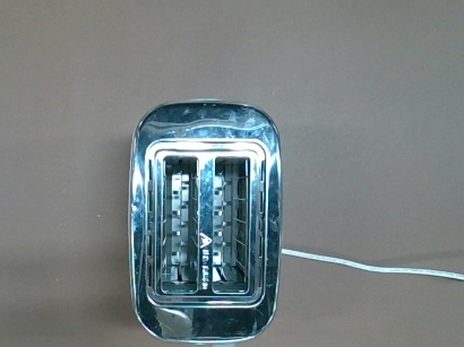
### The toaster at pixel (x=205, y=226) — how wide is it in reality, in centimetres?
15.3cm

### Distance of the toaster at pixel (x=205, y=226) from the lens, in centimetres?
44.2cm

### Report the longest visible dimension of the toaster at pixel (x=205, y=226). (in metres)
0.249m

